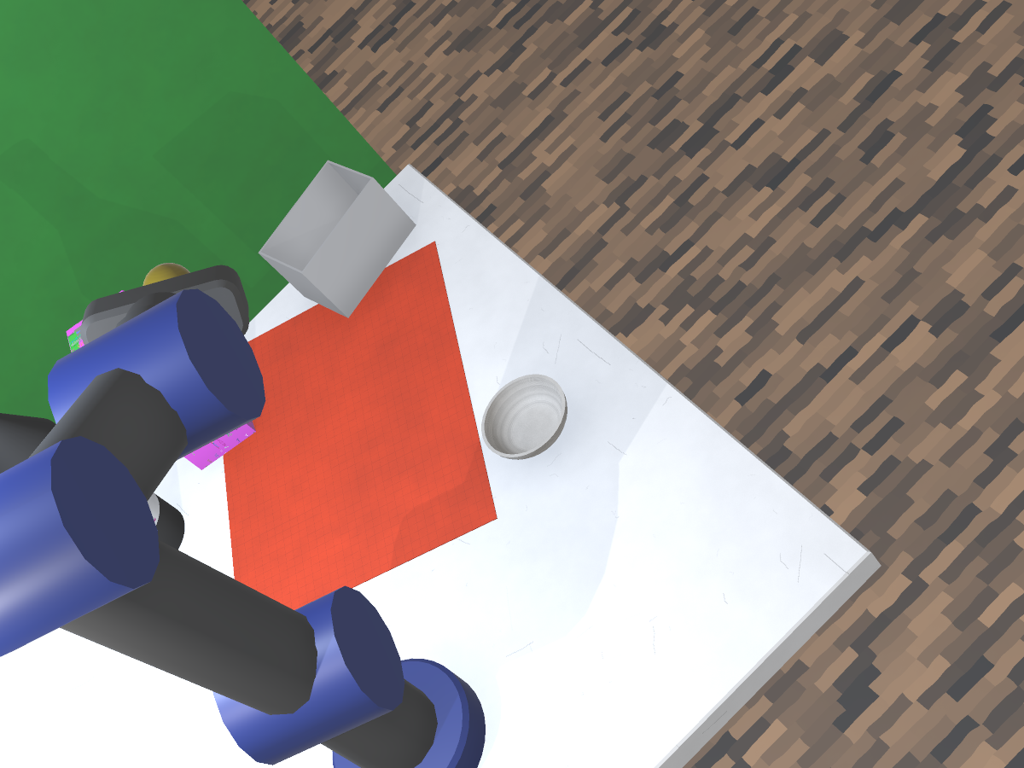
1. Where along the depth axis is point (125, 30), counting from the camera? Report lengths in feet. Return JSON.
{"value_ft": 6.0}
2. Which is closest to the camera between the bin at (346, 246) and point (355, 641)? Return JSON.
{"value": "point (355, 641)"}
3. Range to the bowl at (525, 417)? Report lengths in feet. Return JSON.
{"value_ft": 4.7}
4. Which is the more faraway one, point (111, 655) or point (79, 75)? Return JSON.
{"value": "point (79, 75)"}
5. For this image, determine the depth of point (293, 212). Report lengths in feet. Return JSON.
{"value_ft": 5.4}
